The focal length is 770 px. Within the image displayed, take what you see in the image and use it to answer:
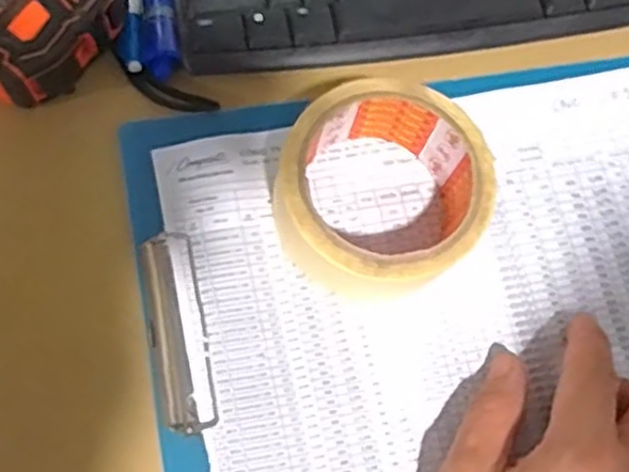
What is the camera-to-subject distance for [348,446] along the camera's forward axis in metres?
0.36

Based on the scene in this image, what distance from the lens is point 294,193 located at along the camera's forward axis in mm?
345

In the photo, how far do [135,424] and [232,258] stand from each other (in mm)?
91

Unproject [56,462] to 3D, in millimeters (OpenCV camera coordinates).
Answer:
(-120, 105, 346)

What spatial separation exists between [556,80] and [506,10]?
0.05 meters

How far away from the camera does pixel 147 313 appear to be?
0.36 meters

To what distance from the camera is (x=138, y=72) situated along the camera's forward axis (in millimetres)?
400

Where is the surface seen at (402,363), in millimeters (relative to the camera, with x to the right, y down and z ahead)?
(41, 61, 377)

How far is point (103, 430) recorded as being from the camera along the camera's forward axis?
34.8 cm

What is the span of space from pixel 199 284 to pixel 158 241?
0.099ft

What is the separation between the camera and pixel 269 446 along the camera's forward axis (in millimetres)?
356

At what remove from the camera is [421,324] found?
383 mm

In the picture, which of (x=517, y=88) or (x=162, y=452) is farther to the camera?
(x=517, y=88)

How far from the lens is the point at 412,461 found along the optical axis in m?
0.36

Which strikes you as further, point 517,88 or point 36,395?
point 517,88

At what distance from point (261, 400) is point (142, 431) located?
57 mm

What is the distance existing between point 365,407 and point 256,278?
8.0 cm

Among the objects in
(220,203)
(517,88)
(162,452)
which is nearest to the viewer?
(162,452)

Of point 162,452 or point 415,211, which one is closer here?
point 162,452

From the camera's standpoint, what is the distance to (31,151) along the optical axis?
38.5 centimetres

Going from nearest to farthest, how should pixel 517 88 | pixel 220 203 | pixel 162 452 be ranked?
pixel 162 452 → pixel 220 203 → pixel 517 88

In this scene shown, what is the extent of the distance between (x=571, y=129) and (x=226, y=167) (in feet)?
0.61

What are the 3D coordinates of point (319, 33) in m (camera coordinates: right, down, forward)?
(0.002, -0.107, 0.405)
